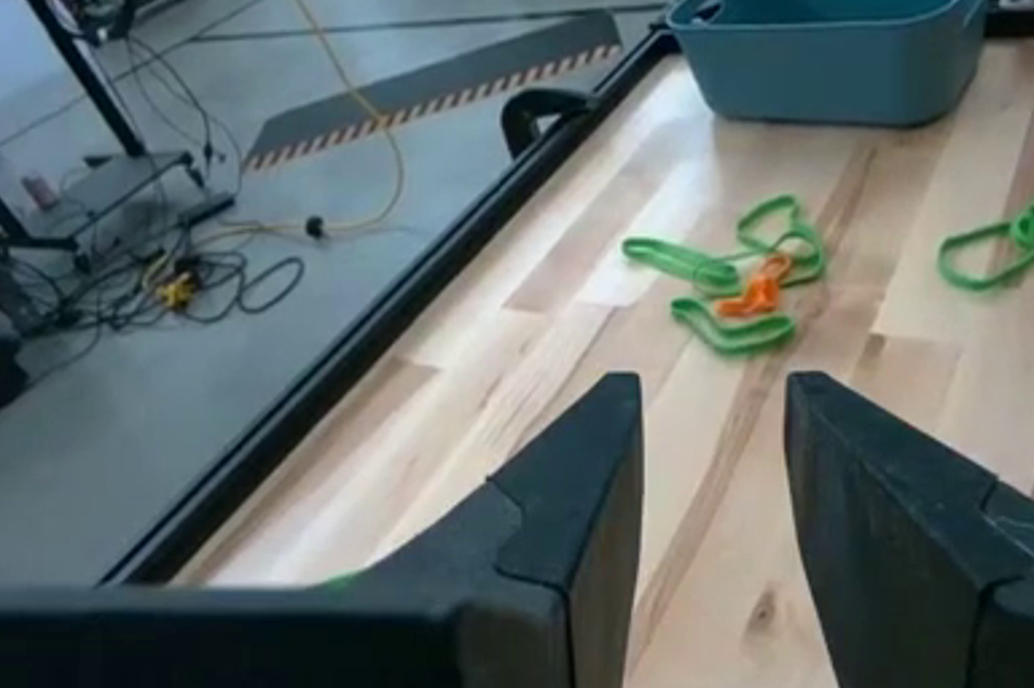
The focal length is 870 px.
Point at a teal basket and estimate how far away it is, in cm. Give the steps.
Position in the image: (852, 49)
Opposite edges: (683, 51), (980, 29)
Size in pixels = sqrt((980 - 683)^2 + (51 - 29)^2) = 298 px
Physical size ≈ 19.2 cm
Distance = focal length * physical size / size in pixels = 870 * 19.2 / 298 = 56.1 cm
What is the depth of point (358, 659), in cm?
3.6
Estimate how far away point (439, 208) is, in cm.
255.4
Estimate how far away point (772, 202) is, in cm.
53.2
